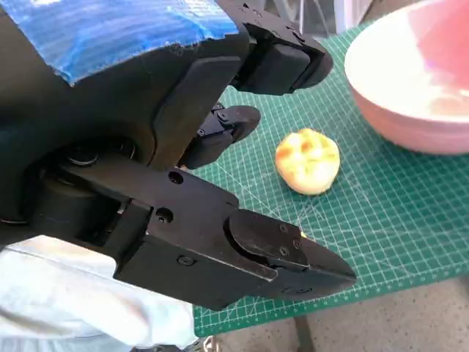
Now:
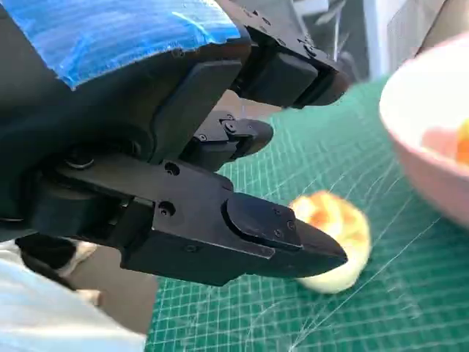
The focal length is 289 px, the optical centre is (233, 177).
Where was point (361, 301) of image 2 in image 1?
[335, 198]
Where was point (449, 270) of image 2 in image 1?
[388, 173]
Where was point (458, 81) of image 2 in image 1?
[400, 40]
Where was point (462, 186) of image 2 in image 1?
[392, 116]
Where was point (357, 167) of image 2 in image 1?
[329, 108]
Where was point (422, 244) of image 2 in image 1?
[373, 158]
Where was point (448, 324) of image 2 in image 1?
[385, 202]
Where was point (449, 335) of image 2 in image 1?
[385, 208]
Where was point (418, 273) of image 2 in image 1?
[370, 177]
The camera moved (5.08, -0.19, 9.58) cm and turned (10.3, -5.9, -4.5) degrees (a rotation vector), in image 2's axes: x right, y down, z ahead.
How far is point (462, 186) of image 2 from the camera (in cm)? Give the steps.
In image 1: (392, 116)
Lens distortion: small
With the camera's turn undone = (392, 116) rotated by (-10.3, 5.9, 4.5) degrees = (432, 181)
Shift in x = 432 - 462 = -30 px
Pixels from centre = 432 - 233 = 199 px
Depth = (focal length × move right - pixels from centre × move ahead) / shift = (289 × 5.08 - 199 × 9.58) / (-30) = (1468.12 - 1906.42) / (-30) = -438.3 / (-30) = 14.6 cm
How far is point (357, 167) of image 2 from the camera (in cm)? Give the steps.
In image 1: (329, 108)
Lens distortion: small
With the camera's turn undone = (329, 108) rotated by (-10.3, 5.9, 4.5) degrees = (364, 168)
Shift in x = 364 - 357 = 7 px, too small to triangulate
Depth ≈ 32.6 cm
